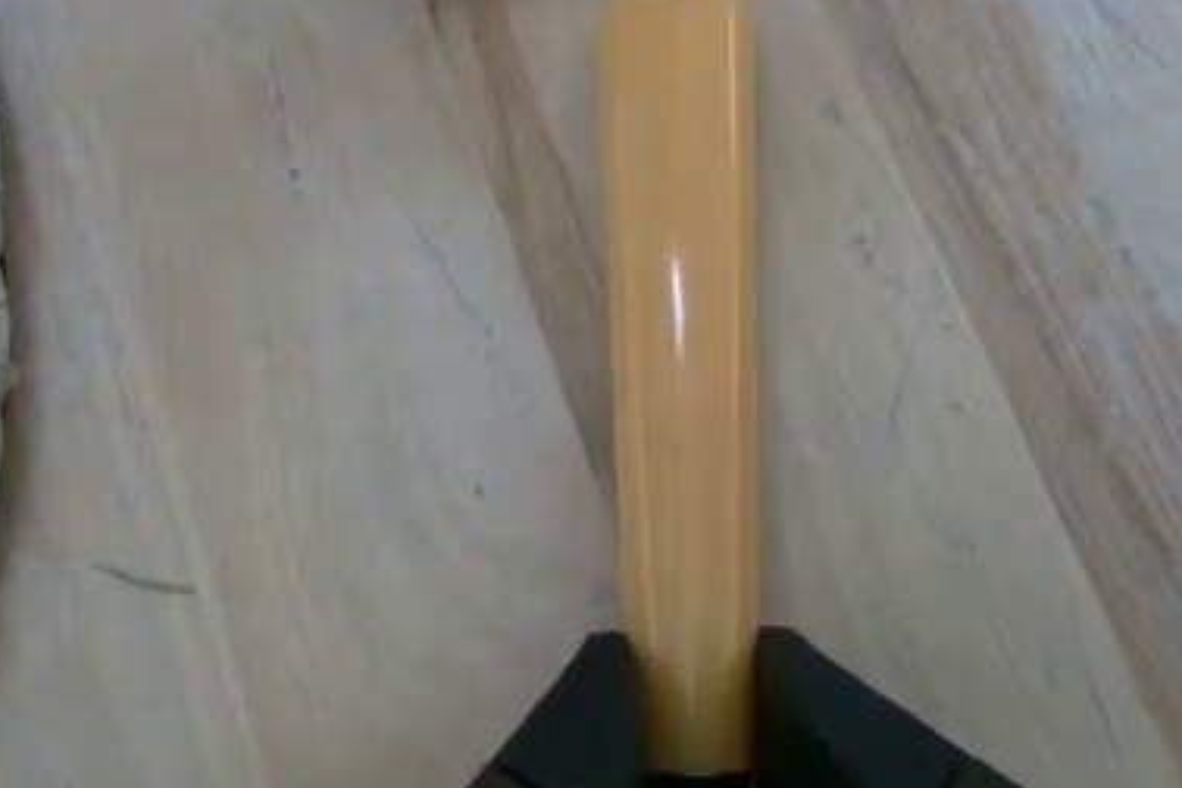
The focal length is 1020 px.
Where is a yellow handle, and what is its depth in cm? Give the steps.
Pixel: (680, 389)
Endpoints: (611, 369), (758, 368)
Span in pixels = √((758 - 611)² + (369 - 368)²) = 147 px
True span ≈ 1.5 cm
Depth = focal length × true span / span in pixels = 1020 × 1.5 / 147 = 10.4 cm
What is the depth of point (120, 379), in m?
0.121
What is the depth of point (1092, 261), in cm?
11.3
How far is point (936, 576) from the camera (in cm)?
10.9
